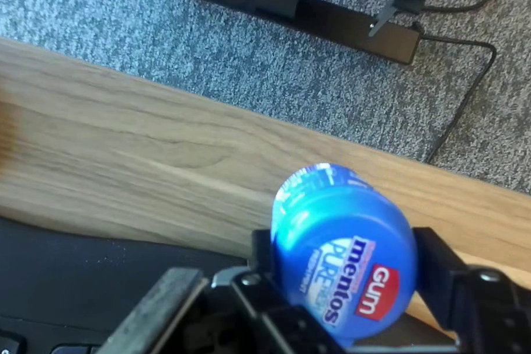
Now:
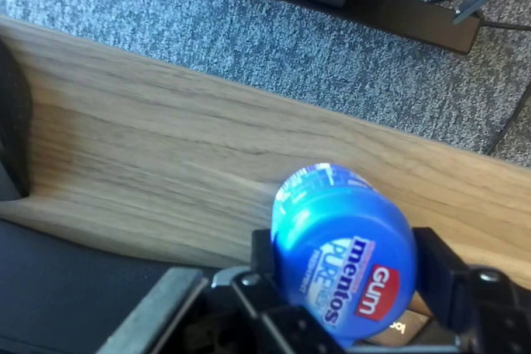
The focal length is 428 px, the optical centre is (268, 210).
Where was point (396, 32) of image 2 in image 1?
[346, 43]
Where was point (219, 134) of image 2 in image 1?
[141, 126]
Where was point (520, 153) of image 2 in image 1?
[460, 157]
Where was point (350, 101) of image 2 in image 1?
[304, 107]
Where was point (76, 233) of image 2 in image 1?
[15, 212]
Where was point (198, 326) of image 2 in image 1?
on the gripper
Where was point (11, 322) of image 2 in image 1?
out of view
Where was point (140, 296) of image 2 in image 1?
[71, 265]
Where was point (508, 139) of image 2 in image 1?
[449, 143]
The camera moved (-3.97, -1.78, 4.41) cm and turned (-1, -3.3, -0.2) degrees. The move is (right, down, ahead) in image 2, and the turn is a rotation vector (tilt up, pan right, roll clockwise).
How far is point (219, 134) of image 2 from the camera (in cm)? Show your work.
Same point in image 1: (141, 126)
Lens distortion: small
With the camera's turn undone = (141, 126) rotated by (1, 3.3, 0.2) degrees = (167, 119)
Parallax in x = 167 - 219 = -52 px
Pixels from centre = 167 - 268 = -101 px
Depth = (focal length * move right - pixels from centre * move ahead) / parallax = (428 * (-3.97) - (-101) * 4.41) / (-52) = (-1699.16 - (-445.41)) / (-52) = -1253.75 / (-52) = 24.1 cm
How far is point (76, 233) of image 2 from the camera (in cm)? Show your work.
Same point in image 1: (15, 212)
Lens distortion: small
With the camera's turn undone = (15, 212) rotated by (1, 3.3, 0.2) degrees = (47, 204)
Parallax in x = 47 - 76 = -29 px
Pixels from centre = 47 - 268 = -221 px
Depth = (focal length * move right - pixels from centre * move ahead) / parallax = (428 * (-3.97) - (-221) * 4.41) / (-29) = (-1699.16 - (-974.61)) / (-29) = -724.55 / (-29) = 25.0 cm
